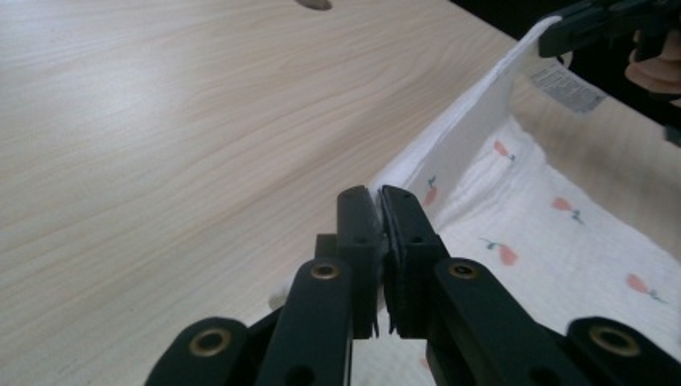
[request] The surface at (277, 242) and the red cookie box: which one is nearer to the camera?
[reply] I can't tell, because I don't see any red cookie box.
[request] Range to the surface at (424, 21)?
[reply] ~18.5 in
[request] Between the surface at (673, 169) and the surface at (392, 118), which is at greater depth?
[reply] the surface at (673, 169)
